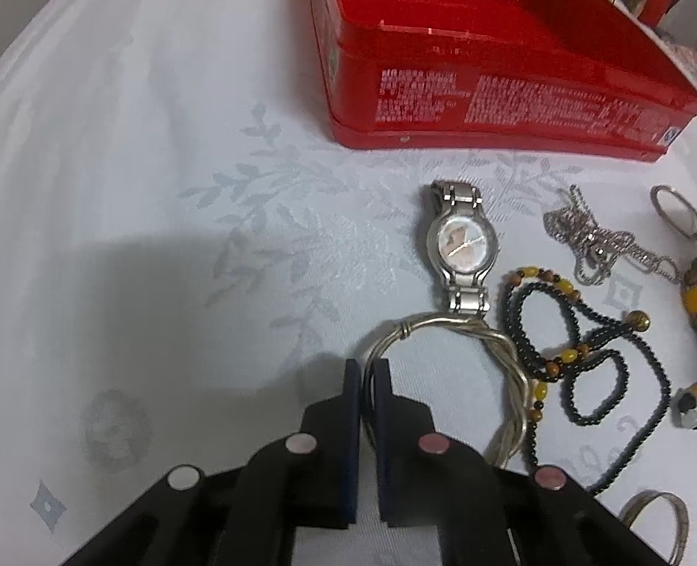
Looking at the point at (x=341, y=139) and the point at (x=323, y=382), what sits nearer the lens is the point at (x=323, y=382).
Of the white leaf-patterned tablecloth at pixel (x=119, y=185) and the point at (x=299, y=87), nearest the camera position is the white leaf-patterned tablecloth at pixel (x=119, y=185).
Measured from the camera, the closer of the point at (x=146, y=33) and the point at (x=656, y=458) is the point at (x=656, y=458).
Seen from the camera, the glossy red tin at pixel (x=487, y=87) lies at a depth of 143 mm.
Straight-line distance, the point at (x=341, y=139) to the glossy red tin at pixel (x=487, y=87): 74 mm.
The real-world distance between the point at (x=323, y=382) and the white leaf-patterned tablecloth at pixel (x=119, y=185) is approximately 141 mm.
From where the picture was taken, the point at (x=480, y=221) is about 150 mm away.
